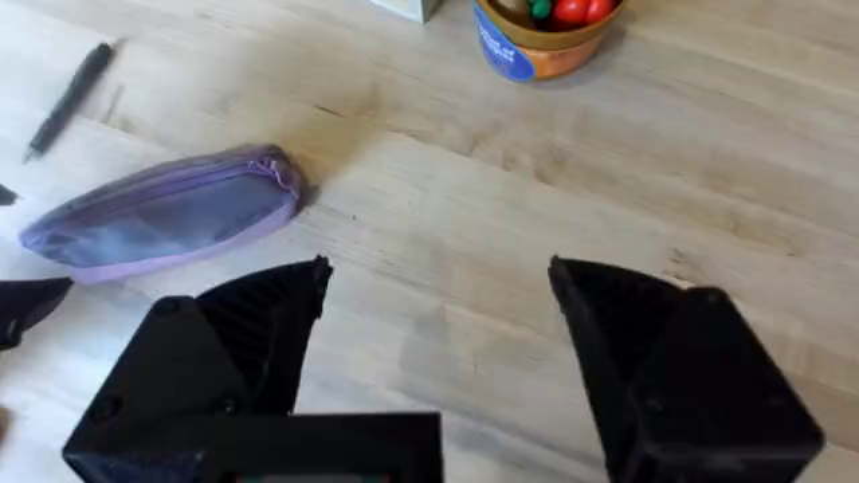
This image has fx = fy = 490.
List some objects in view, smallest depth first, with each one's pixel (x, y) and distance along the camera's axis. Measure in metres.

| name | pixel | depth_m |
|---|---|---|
| brown bowl | [526, 38] | 0.403 |
| purple pencil case | [193, 208] | 0.415 |
| black pen | [94, 65] | 0.510 |

